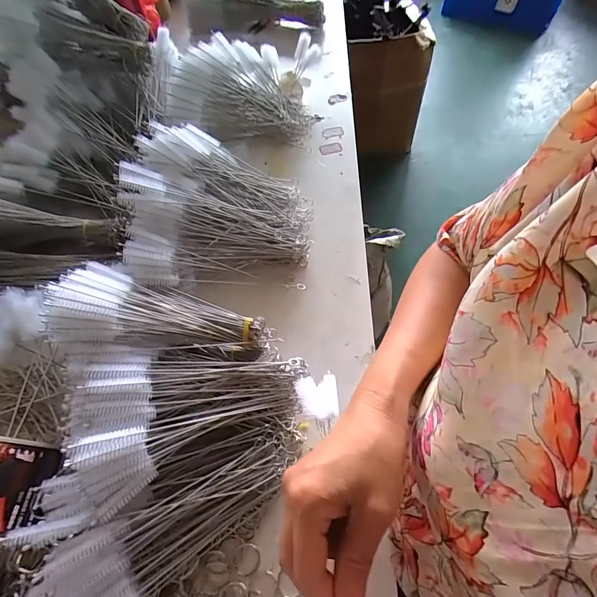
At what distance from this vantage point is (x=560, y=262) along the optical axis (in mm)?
181

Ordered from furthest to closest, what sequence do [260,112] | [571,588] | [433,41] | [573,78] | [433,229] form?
[573,78] > [433,229] > [433,41] > [260,112] > [571,588]

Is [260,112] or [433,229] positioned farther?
[433,229]

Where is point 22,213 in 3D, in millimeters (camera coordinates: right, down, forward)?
(-343, -105, 460)

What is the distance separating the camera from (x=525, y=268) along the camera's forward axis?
7.52 inches

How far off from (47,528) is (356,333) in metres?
0.34

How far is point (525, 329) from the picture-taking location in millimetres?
194

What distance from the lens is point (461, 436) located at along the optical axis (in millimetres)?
213

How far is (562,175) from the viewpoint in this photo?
217mm

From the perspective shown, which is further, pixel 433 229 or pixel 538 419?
pixel 433 229

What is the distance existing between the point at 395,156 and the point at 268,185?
1131mm

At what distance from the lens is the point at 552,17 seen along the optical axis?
187.6cm

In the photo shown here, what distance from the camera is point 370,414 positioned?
9.59 inches

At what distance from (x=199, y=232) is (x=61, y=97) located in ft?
0.99

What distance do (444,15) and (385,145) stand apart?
4.060 ft

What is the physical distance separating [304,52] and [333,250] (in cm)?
41.1

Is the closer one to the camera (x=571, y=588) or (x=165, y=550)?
(x=571, y=588)

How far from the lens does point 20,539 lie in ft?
0.93

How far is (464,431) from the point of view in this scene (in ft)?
0.70

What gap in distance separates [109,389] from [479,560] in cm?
29.5

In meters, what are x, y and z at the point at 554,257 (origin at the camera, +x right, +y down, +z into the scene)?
(0.126, -0.020, 0.182)

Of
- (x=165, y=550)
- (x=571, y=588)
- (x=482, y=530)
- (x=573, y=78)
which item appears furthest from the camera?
(x=573, y=78)

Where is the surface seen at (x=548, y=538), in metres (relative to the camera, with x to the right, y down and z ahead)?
(0.117, 0.113, 0.174)
